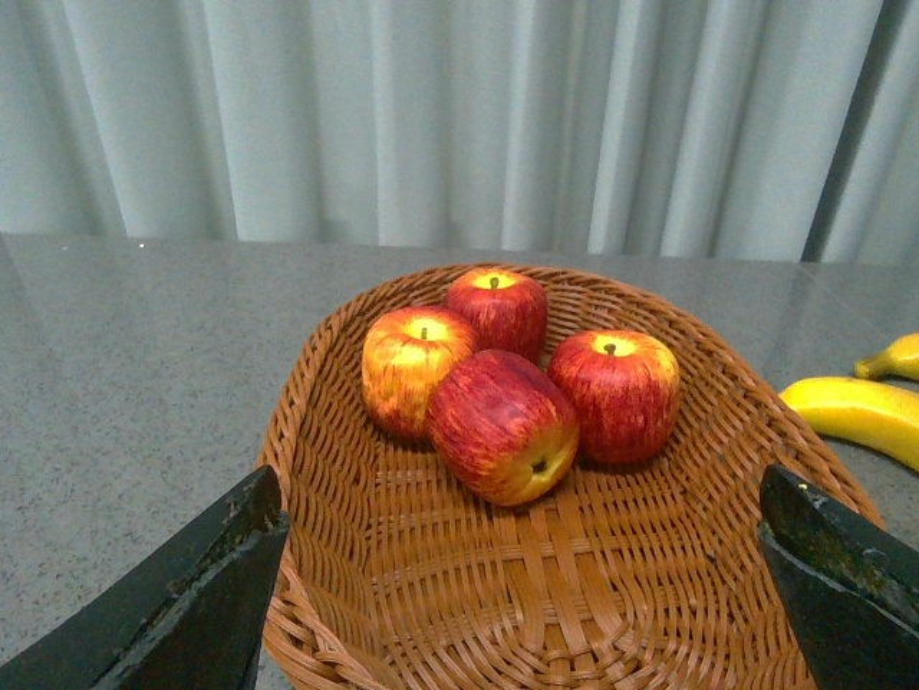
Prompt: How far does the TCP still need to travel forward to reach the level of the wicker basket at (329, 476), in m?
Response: 0.126

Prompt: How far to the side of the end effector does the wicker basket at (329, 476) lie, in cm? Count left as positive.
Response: 7.0

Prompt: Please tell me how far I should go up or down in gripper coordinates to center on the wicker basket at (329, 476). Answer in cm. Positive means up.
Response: -11.5

